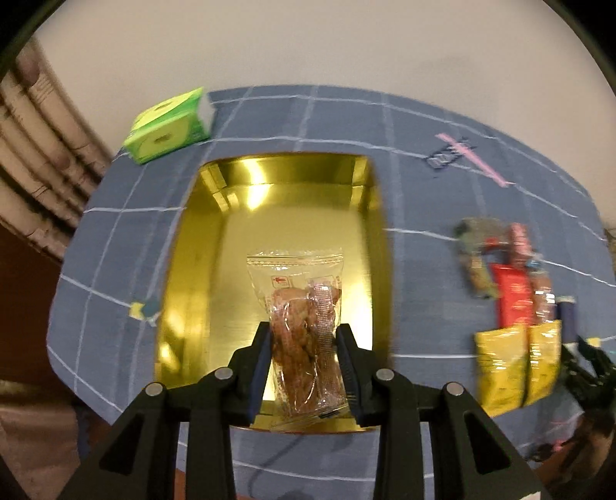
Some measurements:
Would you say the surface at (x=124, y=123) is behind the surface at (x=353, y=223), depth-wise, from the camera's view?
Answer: Yes.
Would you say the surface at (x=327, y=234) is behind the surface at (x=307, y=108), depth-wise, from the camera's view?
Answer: No.
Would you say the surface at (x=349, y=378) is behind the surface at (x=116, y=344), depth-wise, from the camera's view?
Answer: No.
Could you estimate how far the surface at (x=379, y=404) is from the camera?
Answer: Roughly 2.6 inches.
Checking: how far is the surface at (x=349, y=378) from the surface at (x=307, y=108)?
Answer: Roughly 15.0 inches.
